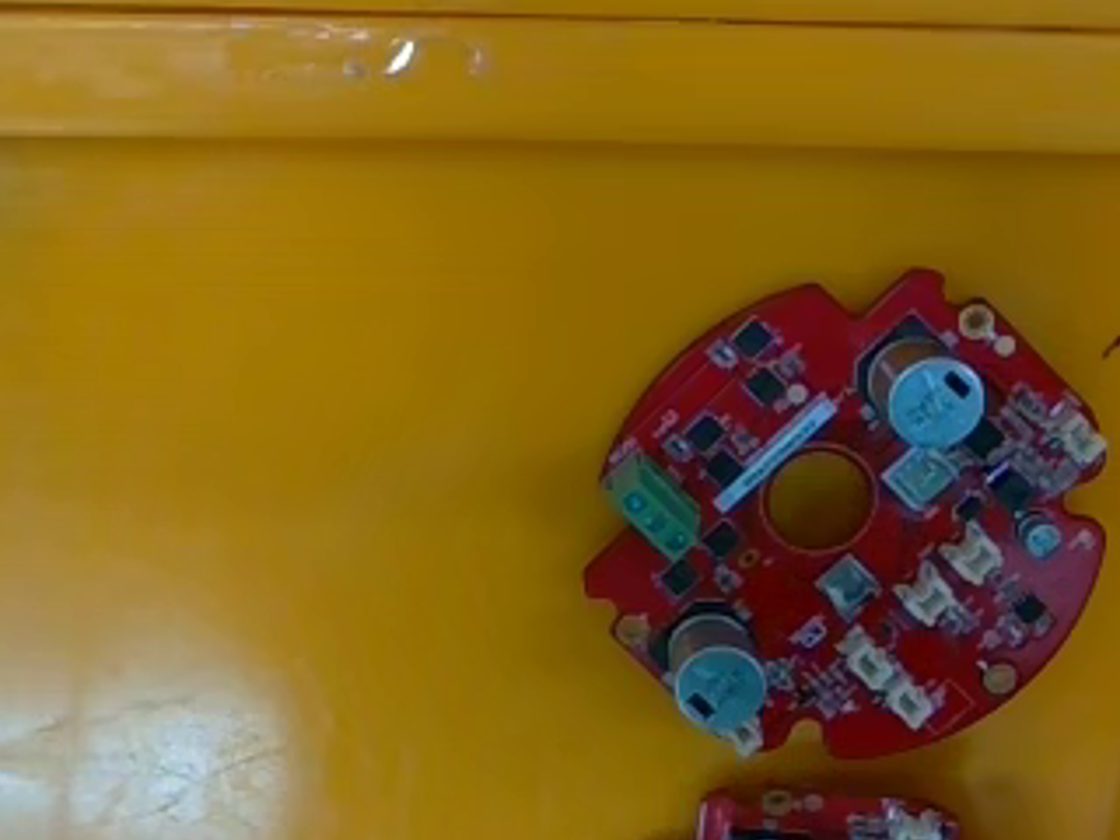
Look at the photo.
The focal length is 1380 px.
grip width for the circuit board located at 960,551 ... 0.088 meters.
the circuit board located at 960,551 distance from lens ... 0.245 meters.
